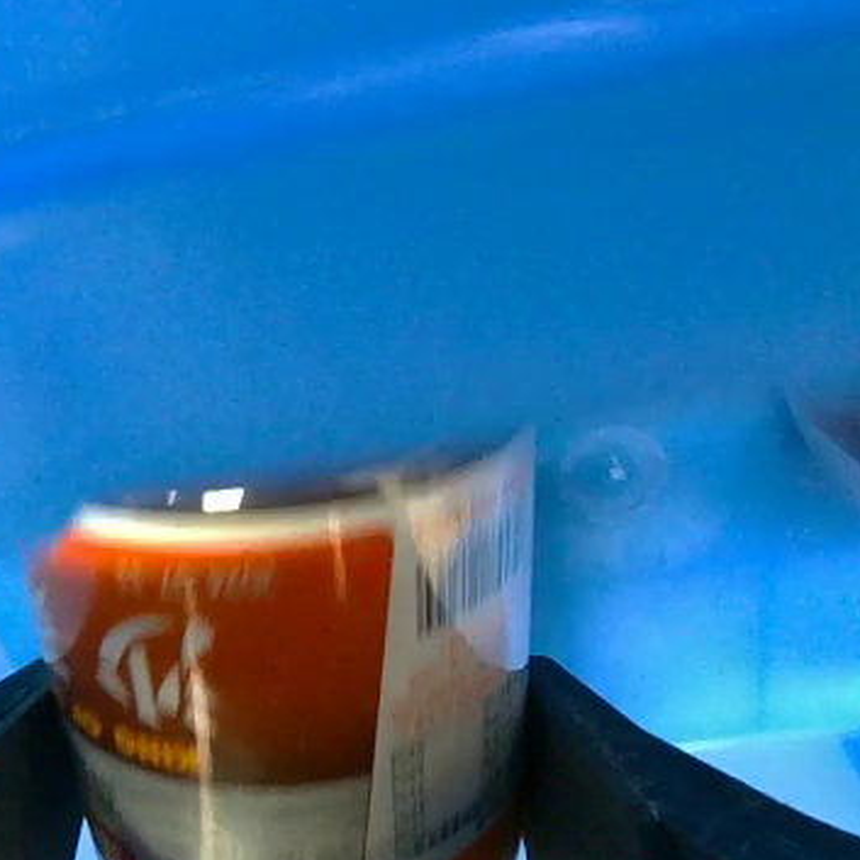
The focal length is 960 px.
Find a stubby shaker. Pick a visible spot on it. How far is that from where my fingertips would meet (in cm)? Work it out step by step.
Where the fingertips would meet: at (302, 675), depth ≈ 14.9 cm
Stubby shaker: at (286, 707), depth ≈ 9.8 cm
Forward = object depth − fingertip depth = 9.8 − 14.9 = -5.1 cm
Right of the fingertips ≈ 0.0 cm
Down from the fingertips ≈ -0.2 cm
Distance = √(forward² + right² + down²) = √((-5.1)² + 0.0² + (-0.2)²) = 5.1 cm
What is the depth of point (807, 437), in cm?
14.0
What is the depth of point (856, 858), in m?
0.068
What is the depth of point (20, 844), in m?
0.111
